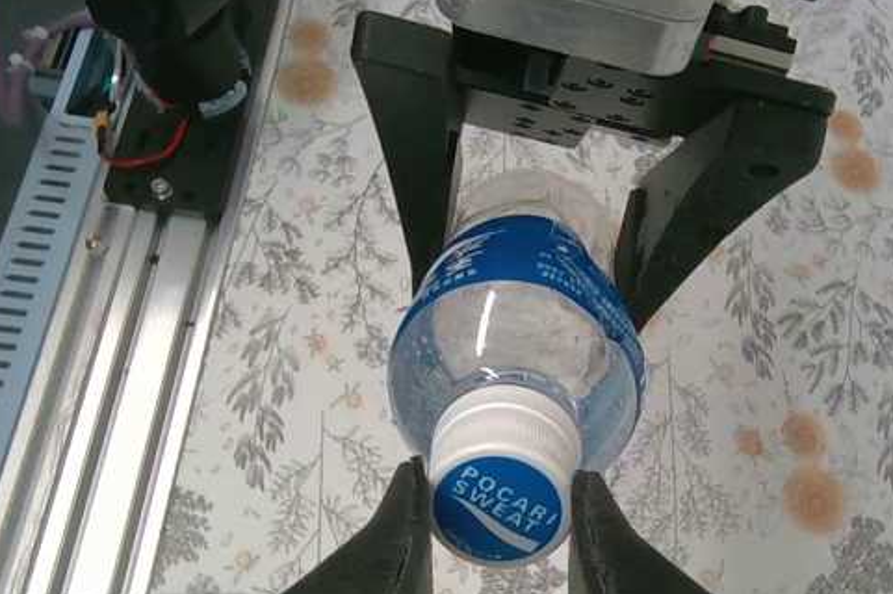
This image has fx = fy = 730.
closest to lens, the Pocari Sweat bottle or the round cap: the round cap
